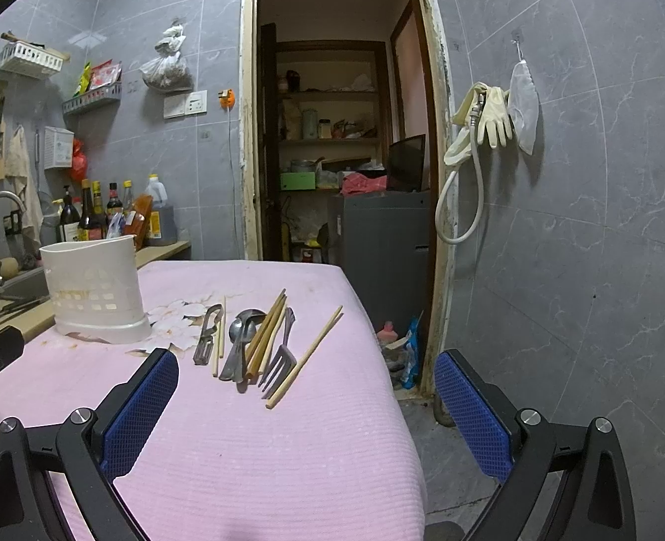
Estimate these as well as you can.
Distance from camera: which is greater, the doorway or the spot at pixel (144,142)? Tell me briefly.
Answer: It would be the doorway.
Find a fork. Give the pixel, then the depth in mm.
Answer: (280,358), 304 mm
